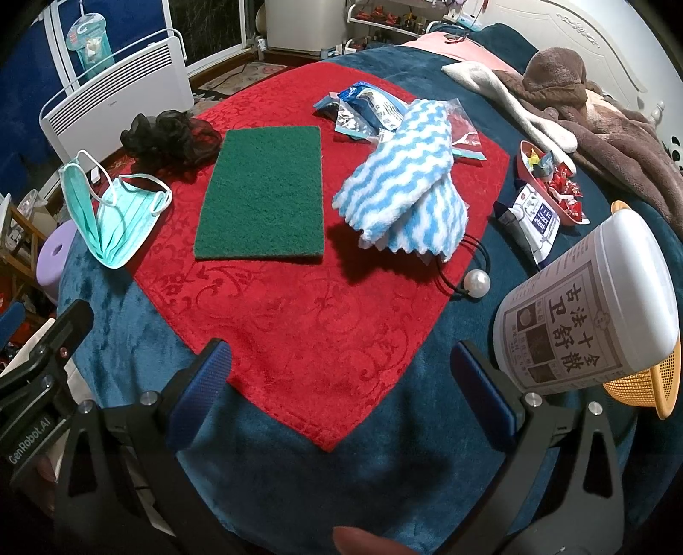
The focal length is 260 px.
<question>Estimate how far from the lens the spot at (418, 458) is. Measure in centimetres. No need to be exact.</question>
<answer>14 centimeters</answer>
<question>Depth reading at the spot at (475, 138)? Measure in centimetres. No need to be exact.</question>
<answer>27 centimeters</answer>
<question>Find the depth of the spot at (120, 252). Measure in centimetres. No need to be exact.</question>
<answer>16 centimeters</answer>
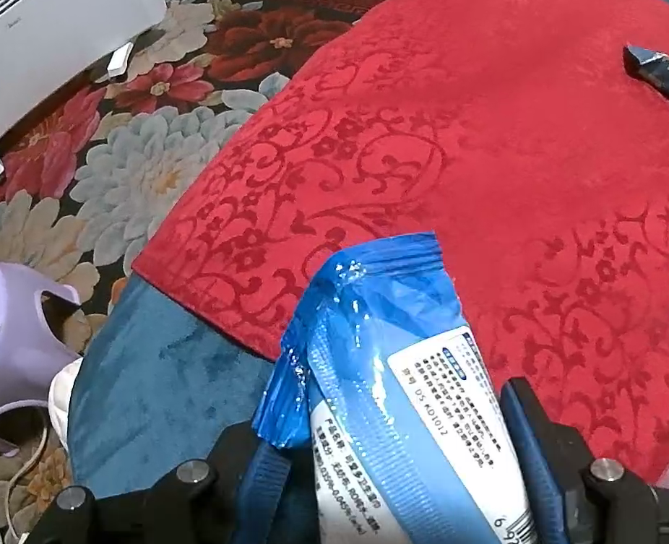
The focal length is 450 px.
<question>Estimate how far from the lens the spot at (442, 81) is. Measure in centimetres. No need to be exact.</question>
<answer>22 centimeters</answer>
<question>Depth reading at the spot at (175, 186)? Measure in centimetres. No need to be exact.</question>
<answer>85 centimeters</answer>
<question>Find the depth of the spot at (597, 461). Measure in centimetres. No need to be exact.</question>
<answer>7 centimeters</answer>
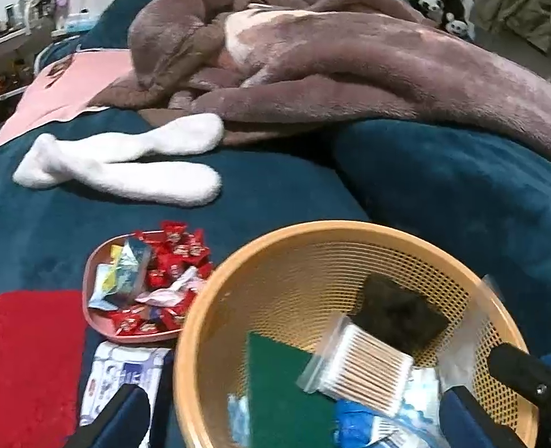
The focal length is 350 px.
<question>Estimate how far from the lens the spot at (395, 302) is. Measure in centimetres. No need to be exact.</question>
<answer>31 centimeters</answer>
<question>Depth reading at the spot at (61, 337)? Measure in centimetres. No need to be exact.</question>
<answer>30 centimeters</answer>
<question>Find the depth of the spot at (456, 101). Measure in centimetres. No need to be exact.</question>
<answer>40 centimeters</answer>
